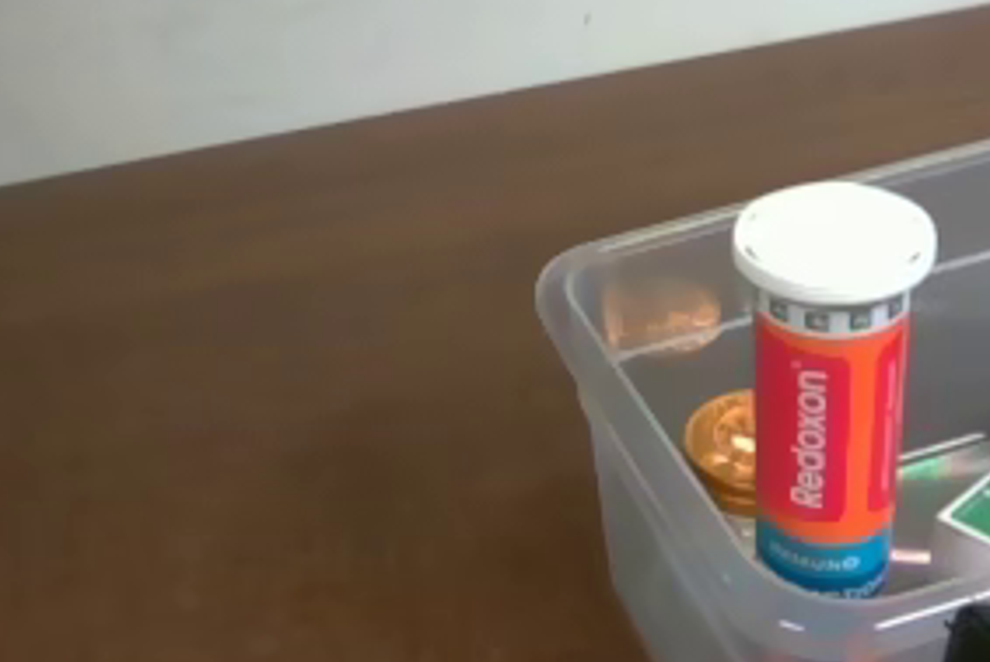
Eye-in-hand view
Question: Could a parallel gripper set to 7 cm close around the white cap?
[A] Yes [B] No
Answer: A

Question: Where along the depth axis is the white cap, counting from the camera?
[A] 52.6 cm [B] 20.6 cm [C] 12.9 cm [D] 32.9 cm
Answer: B

